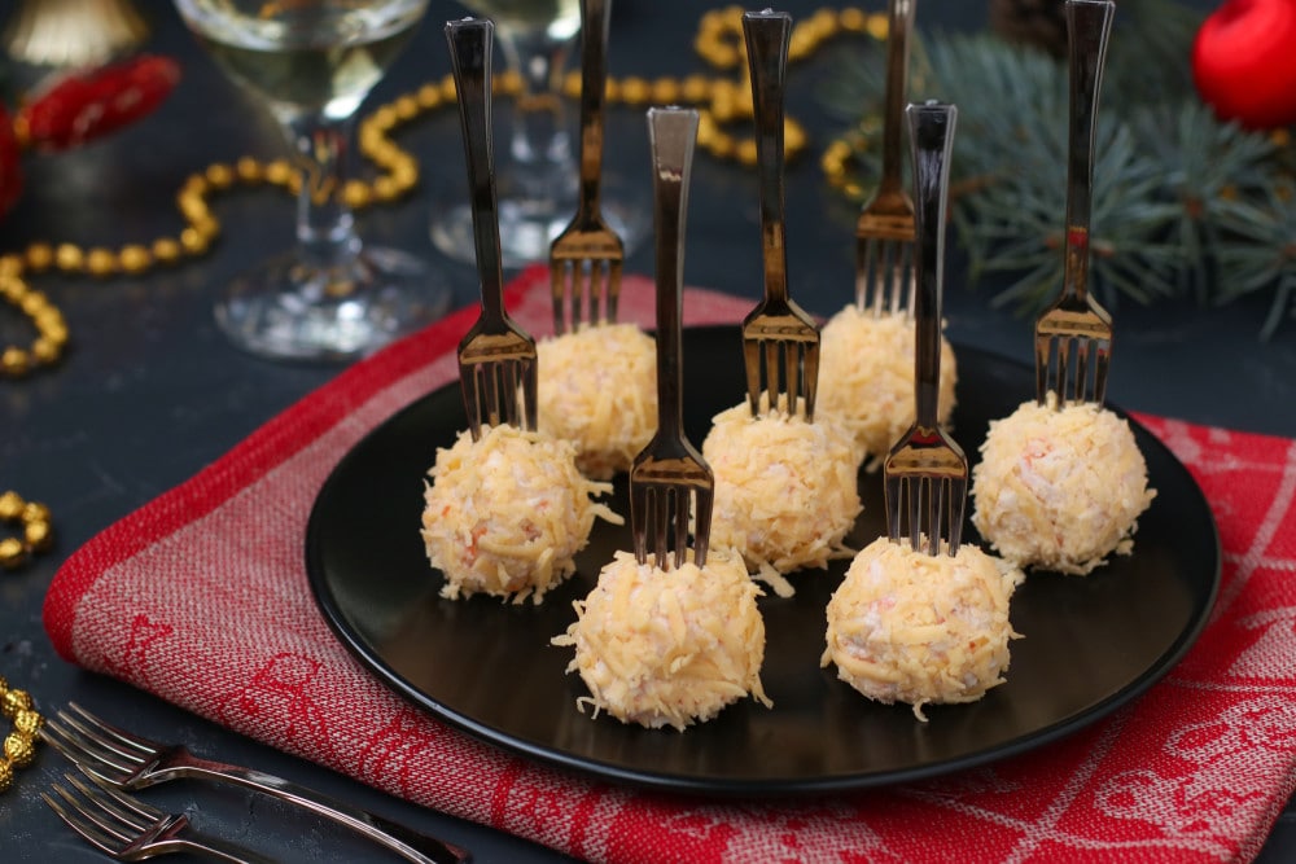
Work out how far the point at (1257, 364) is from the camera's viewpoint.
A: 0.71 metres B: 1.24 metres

A: 0.71 metres

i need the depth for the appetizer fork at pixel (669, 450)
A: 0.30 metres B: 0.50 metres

B: 0.50 metres

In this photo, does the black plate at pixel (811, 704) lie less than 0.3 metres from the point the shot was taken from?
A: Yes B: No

B: No

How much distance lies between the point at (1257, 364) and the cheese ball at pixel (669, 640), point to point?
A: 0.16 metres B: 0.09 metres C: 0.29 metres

C: 0.29 metres

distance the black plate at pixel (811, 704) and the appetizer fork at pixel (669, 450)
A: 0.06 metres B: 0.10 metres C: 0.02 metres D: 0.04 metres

A: 0.06 metres

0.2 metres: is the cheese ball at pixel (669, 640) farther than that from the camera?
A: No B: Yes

B: Yes

